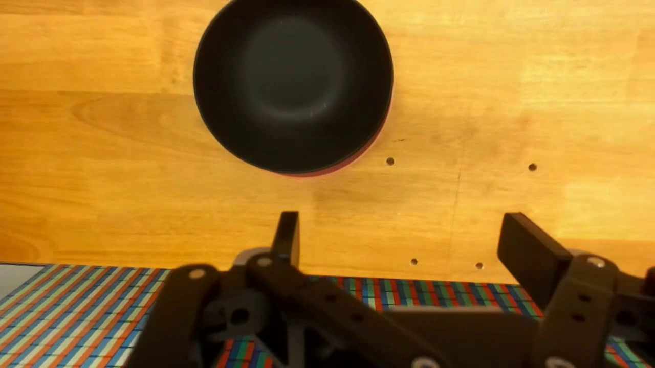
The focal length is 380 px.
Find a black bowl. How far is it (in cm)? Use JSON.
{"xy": [294, 68], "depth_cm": 39.7}
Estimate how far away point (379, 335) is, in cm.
7.7
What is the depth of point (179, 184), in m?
0.45
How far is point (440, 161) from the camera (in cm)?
42.7
